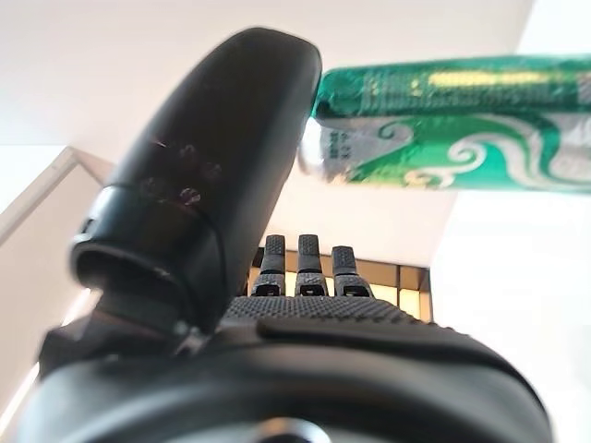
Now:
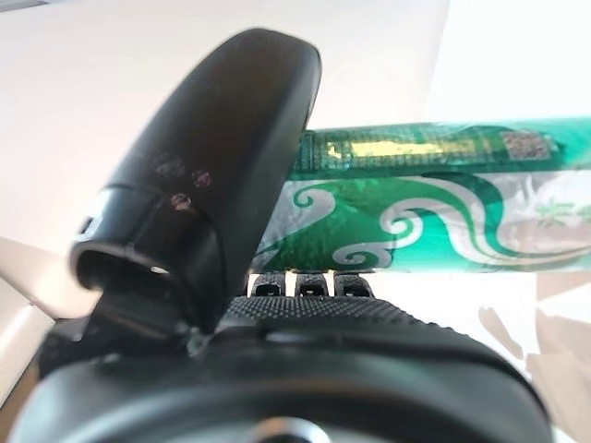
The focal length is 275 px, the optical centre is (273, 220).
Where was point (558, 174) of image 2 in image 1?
out of view
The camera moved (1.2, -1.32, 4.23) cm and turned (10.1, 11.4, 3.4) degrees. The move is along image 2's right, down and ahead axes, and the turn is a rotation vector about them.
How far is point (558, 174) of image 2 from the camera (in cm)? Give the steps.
Match in image 1: out of view, so can't triangulate
Estimated depth ≈ 8.0 cm
